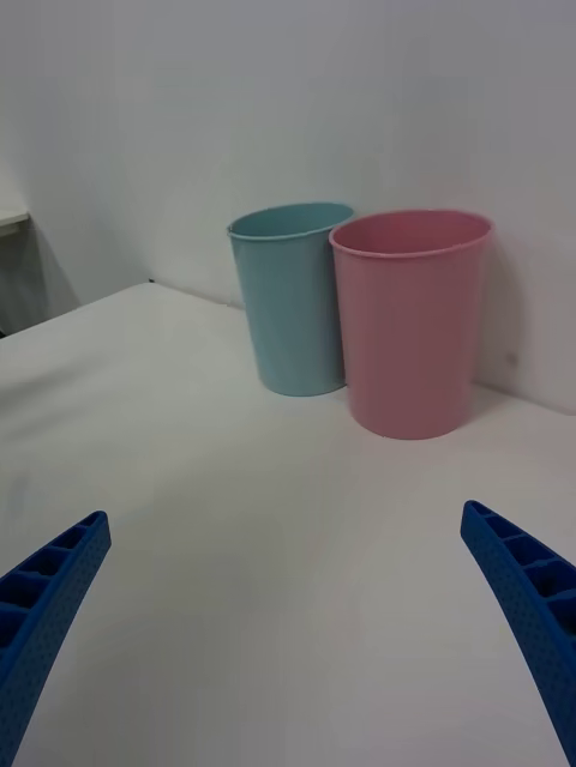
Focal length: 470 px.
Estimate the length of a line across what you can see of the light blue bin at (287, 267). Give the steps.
Physical span ≈ 26.3 cm
Opposite edges: (290, 205), (290, 394)
Apparent span = 394 − 205 = 189 px
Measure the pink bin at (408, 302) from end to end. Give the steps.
Physical span ≈ 26.2 cm
Opposite edges: (411, 211), (411, 438)
Apparent span = 438 − 211 = 227 px
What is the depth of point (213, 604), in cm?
40.0
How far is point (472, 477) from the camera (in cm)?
48.2
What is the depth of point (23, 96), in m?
1.20
